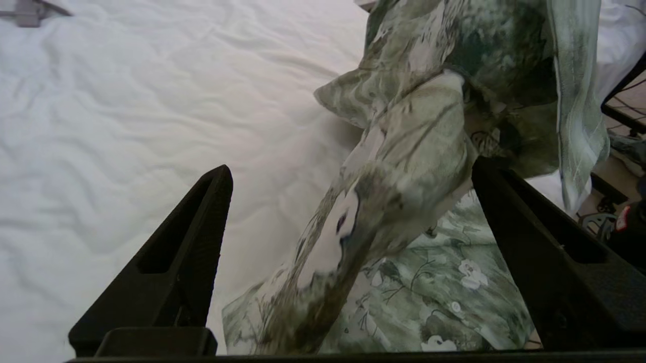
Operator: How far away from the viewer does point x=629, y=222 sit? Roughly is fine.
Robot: roughly 19in
